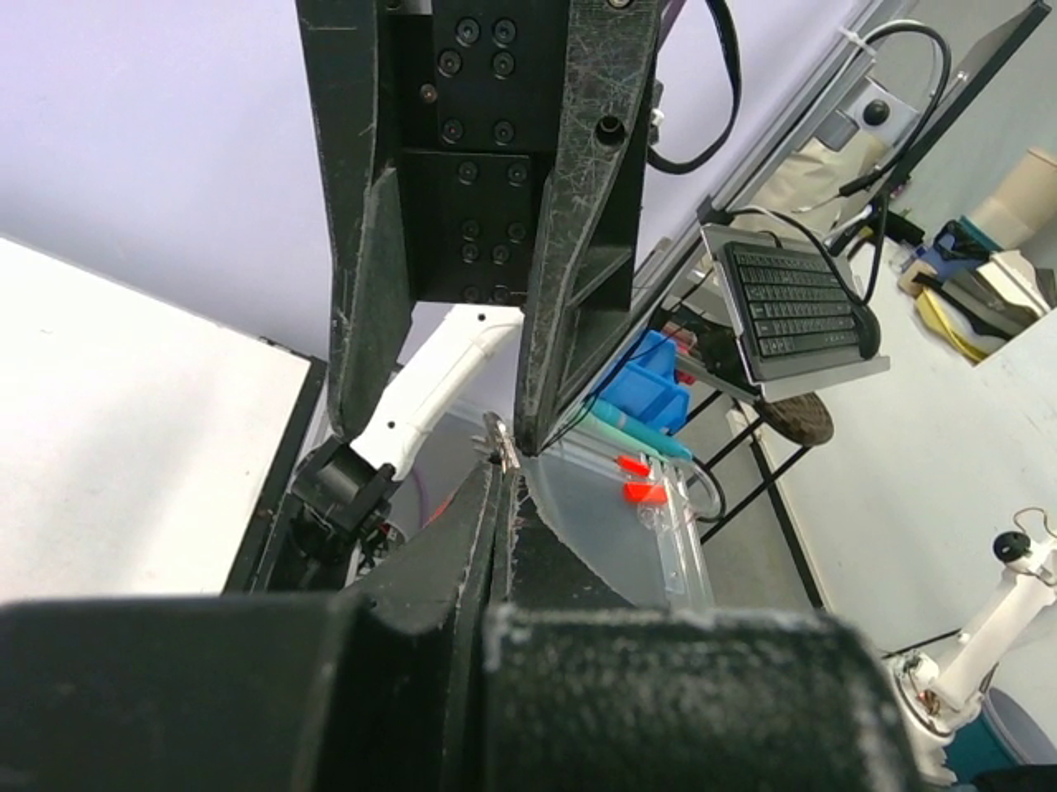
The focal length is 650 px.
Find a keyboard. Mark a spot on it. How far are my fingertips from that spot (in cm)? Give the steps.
Where the fingertips would meet: pixel (503, 478), depth ≈ 14.9 cm
Keyboard: pixel (801, 325), depth ≈ 72.6 cm
Forward = object depth − fingertip depth = 72.6 − 14.9 = 57.7 cm
Right of the fingertips ≈ 31.5 cm
Down from the fingertips ≈ -10.4 cm
Distance = √(forward² + right² + down²) = √(57.7² + 31.5² + (-10.4)²) = 66.6 cm
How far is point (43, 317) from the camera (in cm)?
65.5
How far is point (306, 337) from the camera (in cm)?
83.8
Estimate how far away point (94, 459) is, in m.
0.59
